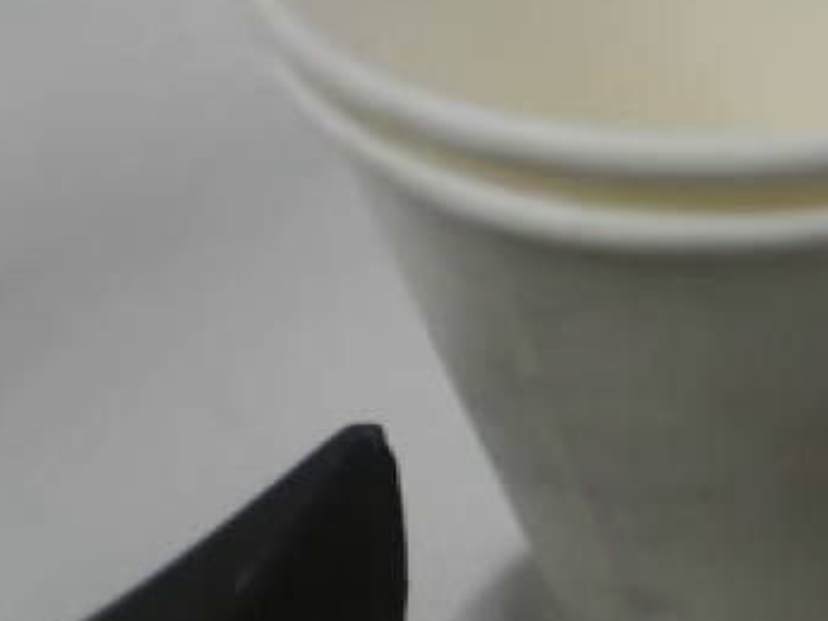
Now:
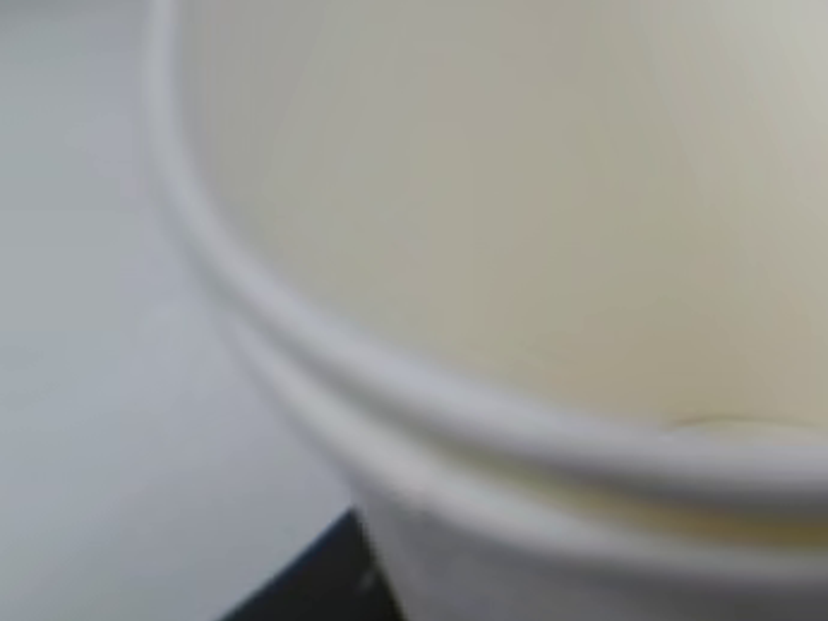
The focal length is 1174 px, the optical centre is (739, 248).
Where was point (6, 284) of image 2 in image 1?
out of view
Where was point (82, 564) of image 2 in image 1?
out of view
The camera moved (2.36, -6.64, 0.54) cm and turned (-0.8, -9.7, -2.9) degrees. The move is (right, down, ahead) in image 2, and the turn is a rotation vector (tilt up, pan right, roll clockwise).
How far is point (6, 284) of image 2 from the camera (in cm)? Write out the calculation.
Same point in image 1: out of view, so can't triangulate
Depth ≈ 26.7 cm
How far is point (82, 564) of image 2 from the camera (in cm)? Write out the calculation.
Same point in image 1: out of view, so can't triangulate
Depth ≈ 20.6 cm
